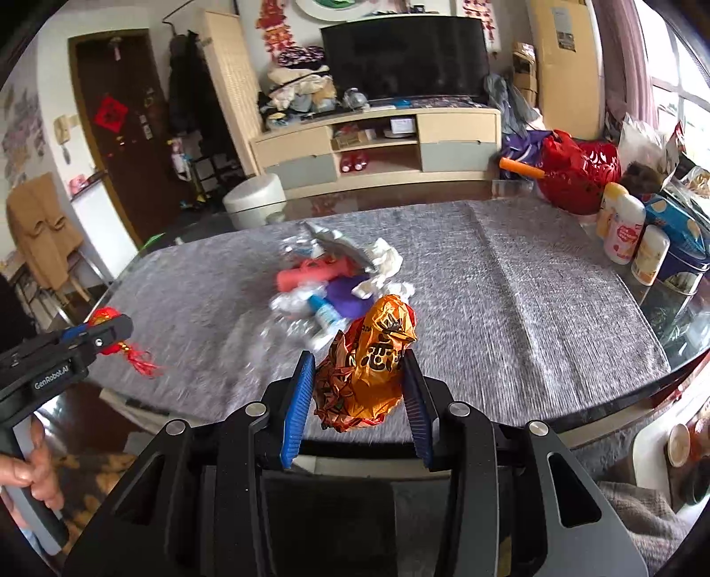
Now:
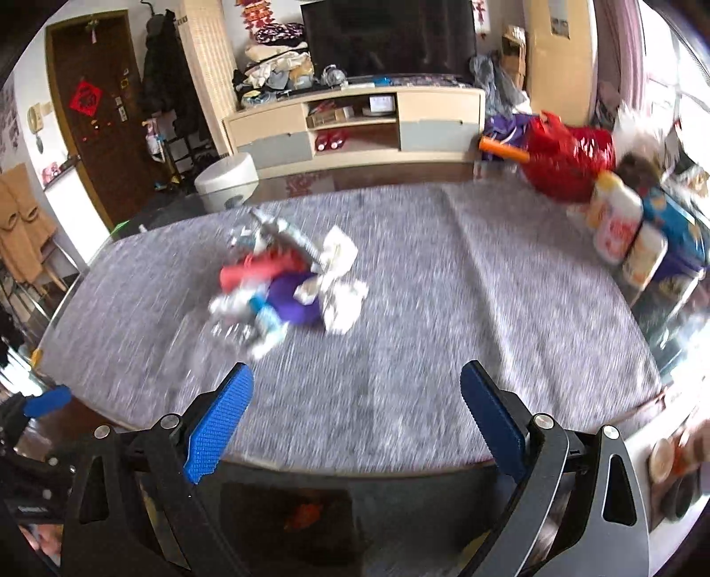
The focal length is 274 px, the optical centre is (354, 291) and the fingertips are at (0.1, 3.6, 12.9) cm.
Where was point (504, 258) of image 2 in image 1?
[526, 264]
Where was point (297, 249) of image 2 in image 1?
[351, 255]
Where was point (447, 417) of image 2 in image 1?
[487, 392]
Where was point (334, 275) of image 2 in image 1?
[387, 276]
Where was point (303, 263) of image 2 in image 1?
[355, 268]
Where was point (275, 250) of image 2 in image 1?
[329, 257]
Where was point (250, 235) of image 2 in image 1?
[307, 243]
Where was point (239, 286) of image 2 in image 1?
[298, 287]
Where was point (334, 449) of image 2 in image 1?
[393, 423]
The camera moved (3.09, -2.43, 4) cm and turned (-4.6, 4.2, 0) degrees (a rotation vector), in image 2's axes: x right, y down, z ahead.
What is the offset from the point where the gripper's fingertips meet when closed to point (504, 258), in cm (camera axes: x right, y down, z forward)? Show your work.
Same point in image 1: (526, 264)
Lens distortion: too large to triangulate
Depth by eye: about 28.7 cm
Right of the camera: about 17.7 cm
Down from the camera: about -3.9 cm
From the fingertips = (right, down, depth) - fingertips = (17.7, -3.9, 28.7) - (0.1, 3.6, 12.9) = (17.6, -7.5, 15.8) cm
If I closed now, would that point be between the fingertips? no
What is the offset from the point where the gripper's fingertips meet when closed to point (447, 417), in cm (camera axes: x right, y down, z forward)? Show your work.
Same point in image 1: (487, 392)
Lens distortion: noticeable, but triangulation still works here
Corrected for the turn = (487, 392) rotated by (4.6, -4.2, 0) degrees = (460, 365)
Disparity in y = 365 - 417 = -52 px
Pixels from centre = 365 - 291 = 74 px
Depth = (focal length * move down - pixels from centre * move ahead) / disparity = (274 * (-2.43) - 74 * 4) / (-52) = (-665.82 - 296) / (-52) = -961.82 / (-52) = 18.5 cm
Right of the camera: about 7.1 cm
Down from the camera: about 9.6 cm
From the fingertips = (right, down, depth) - fingertips = (7.1, 9.6, 18.5) - (0.1, 3.6, 12.9) = (7.0, 6.0, 5.6) cm
If I closed now, would that point be between the fingertips? no
